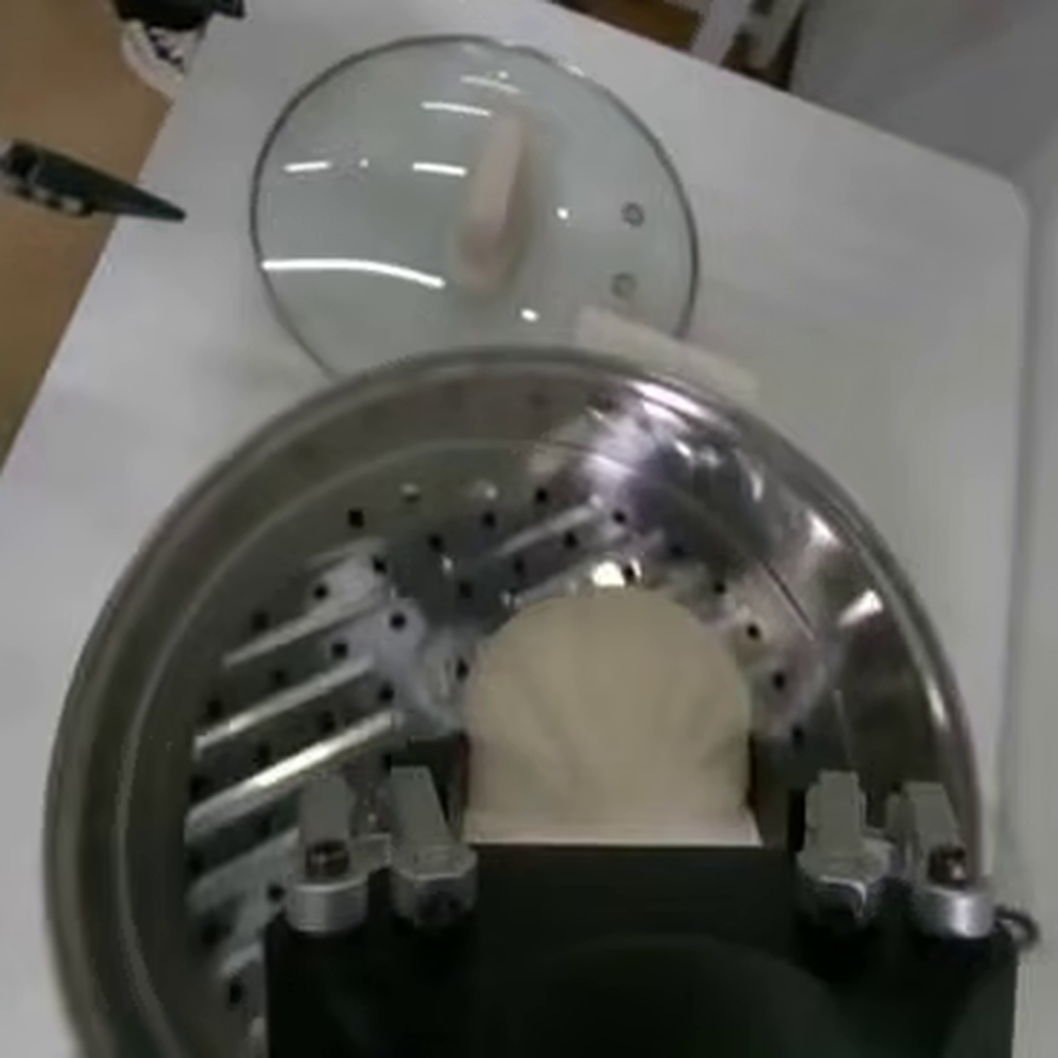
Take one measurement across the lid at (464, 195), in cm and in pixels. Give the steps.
Physical span ≈ 27.7 cm
Opposite edges: (254, 220), (674, 171)
Apparent span = √((674 - 254)² + (220 - 171)²) = 423 px
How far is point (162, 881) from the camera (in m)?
0.32
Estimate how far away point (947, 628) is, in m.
0.59
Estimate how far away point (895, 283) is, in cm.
65.8
